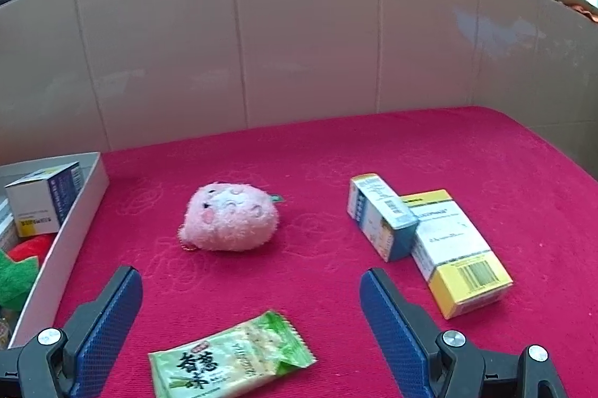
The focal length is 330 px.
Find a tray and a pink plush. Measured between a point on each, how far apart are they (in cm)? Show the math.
Tray: at (69, 247), depth ≈ 24.7 cm
Pink plush: at (231, 217), depth ≈ 23.7 cm
Difference in the image plane ≈ 14.4 cm
Depth difference = 24.7 - 23.7 = 1.0 cm
Total distance = sqrt(difference in the image plane^2 + depth difference^2) = sqrt(14.4^2 + 1.0^2) = 14.4 cm
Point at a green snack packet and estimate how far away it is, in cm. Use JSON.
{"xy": [231, 363], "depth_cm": 17.0}
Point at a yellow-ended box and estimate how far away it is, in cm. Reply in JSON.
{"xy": [459, 249], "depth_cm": 20.3}
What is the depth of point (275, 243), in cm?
26.3
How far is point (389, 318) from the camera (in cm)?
8.6
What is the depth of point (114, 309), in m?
0.089
